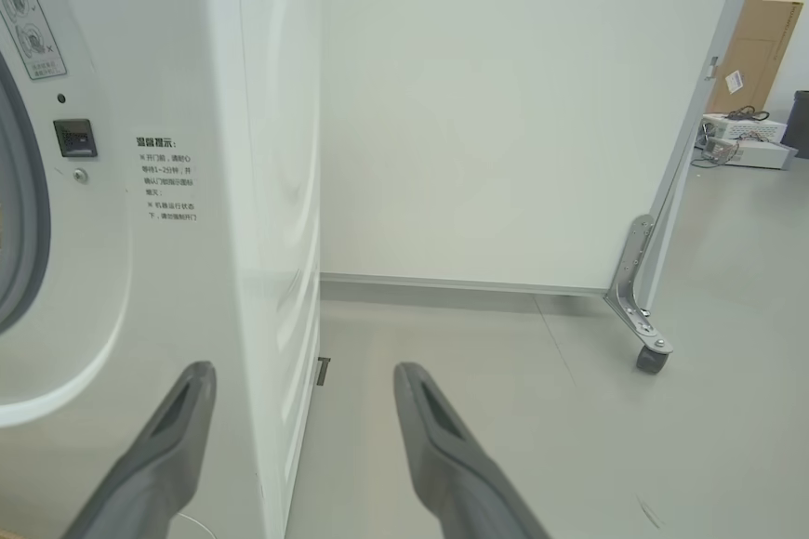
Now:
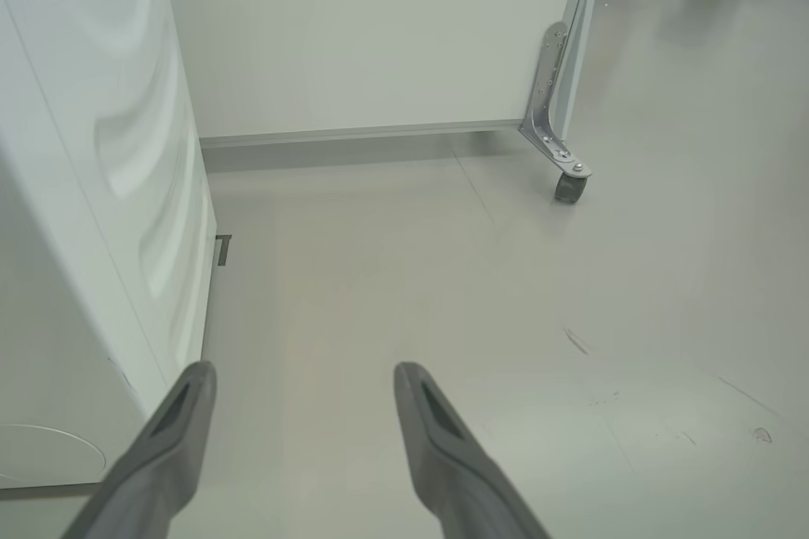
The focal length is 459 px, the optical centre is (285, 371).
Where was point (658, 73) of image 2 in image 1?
[749, 252]
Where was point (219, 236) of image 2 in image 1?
[321, 358]
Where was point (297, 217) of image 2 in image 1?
[390, 350]
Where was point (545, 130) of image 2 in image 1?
[629, 302]
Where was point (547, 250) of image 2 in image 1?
[625, 416]
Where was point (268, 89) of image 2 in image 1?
[380, 244]
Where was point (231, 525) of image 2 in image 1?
out of view
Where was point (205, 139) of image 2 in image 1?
[324, 274]
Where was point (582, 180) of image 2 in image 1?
[663, 355]
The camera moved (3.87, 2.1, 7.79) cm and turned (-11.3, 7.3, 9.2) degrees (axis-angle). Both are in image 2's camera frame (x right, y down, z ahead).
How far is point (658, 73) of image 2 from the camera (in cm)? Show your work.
Same point in image 1: (749, 252)
Lens distortion: too large to triangulate
Depth ≈ 100.8 cm
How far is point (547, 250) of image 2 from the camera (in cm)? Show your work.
Same point in image 1: (625, 416)
Lens distortion: small
Corrected for the turn = (625, 416) rotated by (11.3, -7.3, -9.2) degrees = (541, 279)
Parallax in y = 279 - 250 = 29 px
Pixels from centre = 279 - 371 = -92 px
Depth = (focal length × move down - pixels from centre × move ahead) / parallax = (459 × 2.1 - (-92) × 7.79) / 29 = (963.9 - (-716.68)) / 29 = 1680.58 / 29 = 58.0 cm
